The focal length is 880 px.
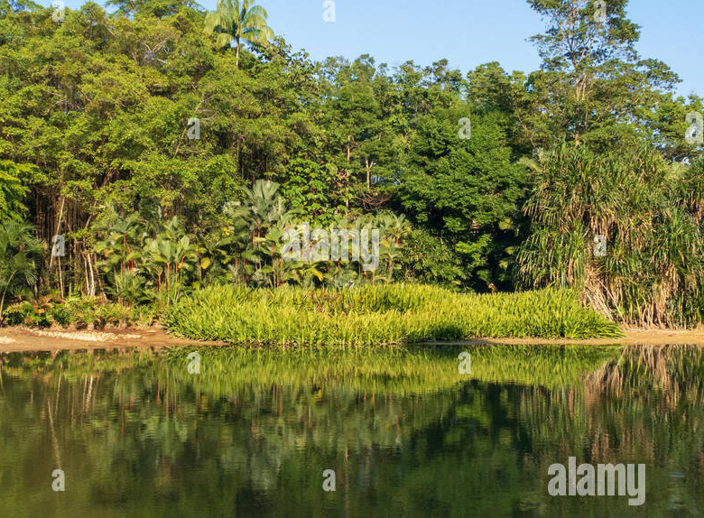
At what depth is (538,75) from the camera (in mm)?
32583

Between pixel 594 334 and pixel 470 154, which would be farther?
pixel 470 154

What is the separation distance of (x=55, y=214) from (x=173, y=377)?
14.3 metres

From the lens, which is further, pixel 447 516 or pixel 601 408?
pixel 601 408

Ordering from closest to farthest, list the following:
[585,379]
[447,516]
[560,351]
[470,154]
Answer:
[447,516]
[585,379]
[560,351]
[470,154]

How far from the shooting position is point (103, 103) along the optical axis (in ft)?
85.1

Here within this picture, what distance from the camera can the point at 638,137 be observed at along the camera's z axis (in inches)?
1235

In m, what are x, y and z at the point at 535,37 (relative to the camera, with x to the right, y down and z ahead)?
(6.92, -8.35, 33.67)

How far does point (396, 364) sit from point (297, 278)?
8259 mm

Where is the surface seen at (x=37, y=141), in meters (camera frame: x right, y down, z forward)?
(-8.89, -3.32, 24.74)

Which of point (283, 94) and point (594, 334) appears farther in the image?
point (283, 94)

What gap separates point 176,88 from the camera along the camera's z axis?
28.5m

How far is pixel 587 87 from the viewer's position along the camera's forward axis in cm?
3274

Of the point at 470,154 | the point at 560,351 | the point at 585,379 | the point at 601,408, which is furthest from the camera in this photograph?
the point at 470,154

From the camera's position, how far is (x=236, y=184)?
91.3 feet

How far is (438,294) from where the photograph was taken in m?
25.0

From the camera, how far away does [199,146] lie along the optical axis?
27197 millimetres

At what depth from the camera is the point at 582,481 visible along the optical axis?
8693 millimetres

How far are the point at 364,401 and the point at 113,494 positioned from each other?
6.08 meters

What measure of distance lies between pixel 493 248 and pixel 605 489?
76.7 ft

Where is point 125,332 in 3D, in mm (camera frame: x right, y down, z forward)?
(-6276, 2033, 24093)

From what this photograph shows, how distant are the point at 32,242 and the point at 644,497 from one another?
796 inches

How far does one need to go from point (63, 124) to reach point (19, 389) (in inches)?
537
